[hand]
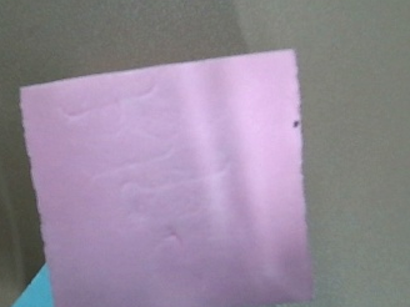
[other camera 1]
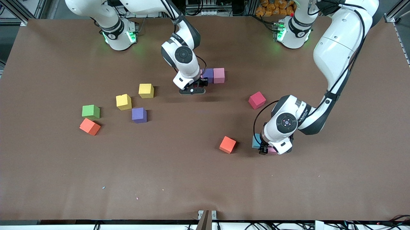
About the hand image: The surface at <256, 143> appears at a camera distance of 11.1 cm.
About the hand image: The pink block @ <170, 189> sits 11.1 cm from the camera.
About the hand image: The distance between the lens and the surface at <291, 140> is 11.1 cm.
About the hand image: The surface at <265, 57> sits 10.8 cm from the camera.
